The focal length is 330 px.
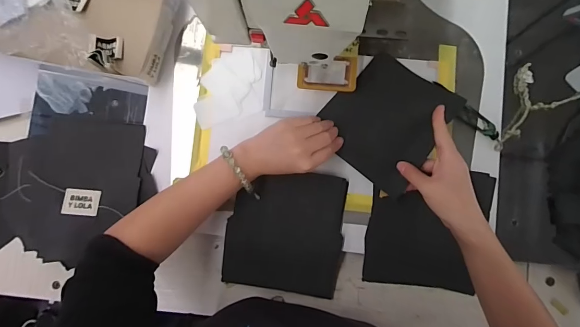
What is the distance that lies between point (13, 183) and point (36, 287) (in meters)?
0.153

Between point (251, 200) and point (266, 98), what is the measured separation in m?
0.145

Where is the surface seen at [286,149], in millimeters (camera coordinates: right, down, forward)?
(-4, -17, 392)

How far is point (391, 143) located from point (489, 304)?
0.725 feet

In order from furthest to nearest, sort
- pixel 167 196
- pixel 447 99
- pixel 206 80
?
pixel 206 80, pixel 447 99, pixel 167 196

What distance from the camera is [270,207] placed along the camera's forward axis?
1.499 ft

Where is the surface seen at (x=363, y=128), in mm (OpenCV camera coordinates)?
(102, -48, 464)

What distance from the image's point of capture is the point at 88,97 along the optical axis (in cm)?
62.2

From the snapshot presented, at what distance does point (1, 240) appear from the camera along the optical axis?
0.486 m

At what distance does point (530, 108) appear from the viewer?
1.514ft

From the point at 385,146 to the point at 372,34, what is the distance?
0.498 ft

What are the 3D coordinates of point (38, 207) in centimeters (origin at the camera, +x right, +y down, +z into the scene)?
(-34.7, 6.0, 46.2)

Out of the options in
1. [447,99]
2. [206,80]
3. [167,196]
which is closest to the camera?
[167,196]

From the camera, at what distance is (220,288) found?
48.1 cm

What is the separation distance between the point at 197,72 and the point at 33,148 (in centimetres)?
25.8

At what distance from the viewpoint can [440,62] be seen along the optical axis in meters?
0.477

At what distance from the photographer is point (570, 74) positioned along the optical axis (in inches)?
19.52

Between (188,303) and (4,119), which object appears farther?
(4,119)

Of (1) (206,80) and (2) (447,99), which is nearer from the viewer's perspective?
(2) (447,99)

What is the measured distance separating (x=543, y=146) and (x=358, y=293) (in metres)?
0.327

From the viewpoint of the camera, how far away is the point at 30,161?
474 mm

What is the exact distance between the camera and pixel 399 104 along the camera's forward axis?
45.4cm
